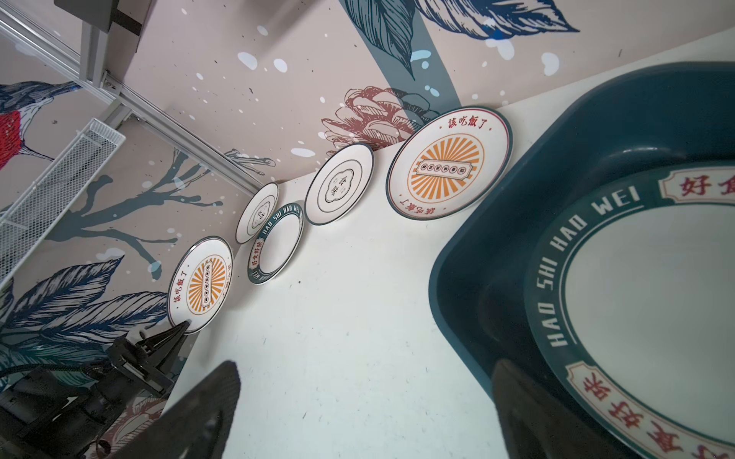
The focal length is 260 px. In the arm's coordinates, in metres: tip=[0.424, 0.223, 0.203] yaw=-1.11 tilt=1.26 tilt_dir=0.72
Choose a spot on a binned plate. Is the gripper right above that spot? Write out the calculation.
Binned plate: at (636, 297)
Going straight down, the gripper lands at: (505, 417)
Gap right in the picture ≈ 0.110 m
Gap up in the picture ≈ 0.054 m
Picture right, in the arm's axes = (cos(yaw), sin(yaw)) = (cos(-1.11), sin(-1.11)) = (0.445, -0.896)
Picture up, in the arm's axes = (-sin(yaw), cos(yaw)) = (0.896, 0.445)
Move = gap right × picture right + gap up × picture up = 0.110 × (0.445, -0.896) + 0.054 × (0.896, 0.445) = (0.097, -0.075) m
Target = tip + move = (0.424, 0.223) + (0.097, -0.075) = (0.521, 0.148) m
Distance to move = √(0.097² + (-0.075)²) = 0.123 m
Lined up (within 0.02 m)? 0.123 ≥ 0.02, so no
